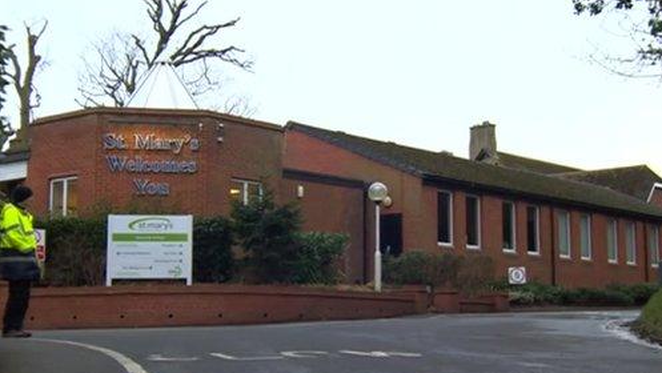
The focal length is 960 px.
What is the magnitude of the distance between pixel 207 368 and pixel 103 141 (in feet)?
57.1

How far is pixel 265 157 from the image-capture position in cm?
2727

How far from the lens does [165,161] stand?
991 inches

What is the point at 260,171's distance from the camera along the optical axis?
88.6 feet

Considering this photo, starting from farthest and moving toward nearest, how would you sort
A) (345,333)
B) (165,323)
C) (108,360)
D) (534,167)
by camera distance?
(534,167), (165,323), (345,333), (108,360)

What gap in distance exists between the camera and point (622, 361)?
10.1m

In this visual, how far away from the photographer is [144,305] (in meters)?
19.5

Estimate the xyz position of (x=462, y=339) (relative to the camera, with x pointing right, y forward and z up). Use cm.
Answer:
(183, 1326, -212)

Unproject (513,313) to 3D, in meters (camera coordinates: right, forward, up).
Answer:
(4.85, 25.37, -3.38)

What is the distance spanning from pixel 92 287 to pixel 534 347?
1091 centimetres

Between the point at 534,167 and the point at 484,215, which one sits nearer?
the point at 484,215

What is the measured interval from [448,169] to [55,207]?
14898mm

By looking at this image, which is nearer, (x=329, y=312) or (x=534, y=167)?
(x=329, y=312)

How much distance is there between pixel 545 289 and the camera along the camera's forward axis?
32.7m

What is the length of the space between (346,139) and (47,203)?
1264cm

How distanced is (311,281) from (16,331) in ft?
38.3

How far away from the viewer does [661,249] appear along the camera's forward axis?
1823 inches

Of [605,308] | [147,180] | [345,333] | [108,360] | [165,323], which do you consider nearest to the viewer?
[108,360]

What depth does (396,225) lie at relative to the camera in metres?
33.1

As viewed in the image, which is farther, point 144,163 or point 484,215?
point 484,215

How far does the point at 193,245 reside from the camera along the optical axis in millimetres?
22298

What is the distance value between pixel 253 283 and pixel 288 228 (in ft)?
4.92

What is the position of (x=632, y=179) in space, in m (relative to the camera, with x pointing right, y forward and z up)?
(18.27, 57.95, 0.45)
